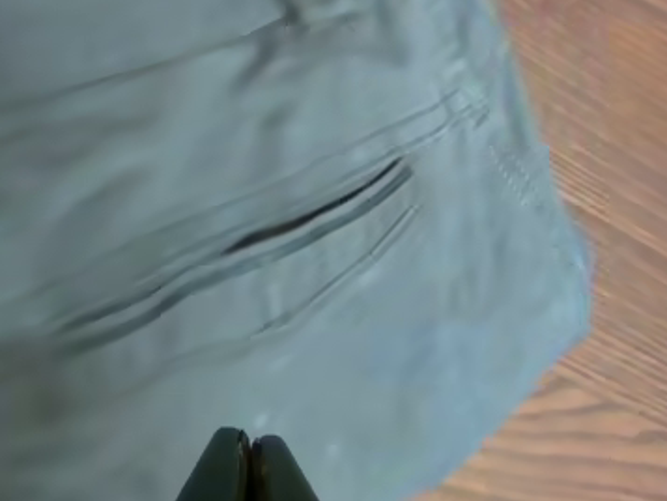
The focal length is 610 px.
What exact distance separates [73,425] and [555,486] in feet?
0.86

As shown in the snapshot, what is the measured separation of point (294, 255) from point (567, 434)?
192 mm

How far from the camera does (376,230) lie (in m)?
0.31

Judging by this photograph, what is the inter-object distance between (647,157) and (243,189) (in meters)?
0.24

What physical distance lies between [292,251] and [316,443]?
0.312ft

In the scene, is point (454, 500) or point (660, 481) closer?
point (454, 500)

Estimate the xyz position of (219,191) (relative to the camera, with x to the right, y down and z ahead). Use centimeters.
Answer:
(-5.3, -2.7, 27.6)

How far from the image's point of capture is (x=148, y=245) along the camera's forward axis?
26.3cm

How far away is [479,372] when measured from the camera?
33.5 centimetres

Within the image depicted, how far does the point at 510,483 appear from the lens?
0.34 m

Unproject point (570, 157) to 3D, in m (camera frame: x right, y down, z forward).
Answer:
(0.129, -0.051, 0.354)

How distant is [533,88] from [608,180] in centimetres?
7.0

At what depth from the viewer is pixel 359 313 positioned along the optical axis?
304 millimetres

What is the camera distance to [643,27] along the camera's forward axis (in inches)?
14.61

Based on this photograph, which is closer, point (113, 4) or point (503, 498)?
point (113, 4)

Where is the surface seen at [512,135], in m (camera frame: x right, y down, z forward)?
(0.094, -0.062, 0.339)

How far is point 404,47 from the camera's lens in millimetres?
312

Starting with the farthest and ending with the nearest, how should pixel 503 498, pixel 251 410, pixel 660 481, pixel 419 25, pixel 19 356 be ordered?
pixel 660 481
pixel 503 498
pixel 419 25
pixel 251 410
pixel 19 356

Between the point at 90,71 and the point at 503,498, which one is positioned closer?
the point at 90,71

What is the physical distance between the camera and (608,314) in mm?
367

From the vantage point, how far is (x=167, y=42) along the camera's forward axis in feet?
0.87

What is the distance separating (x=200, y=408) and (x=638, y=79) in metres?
0.30

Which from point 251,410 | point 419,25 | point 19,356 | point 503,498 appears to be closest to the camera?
point 19,356
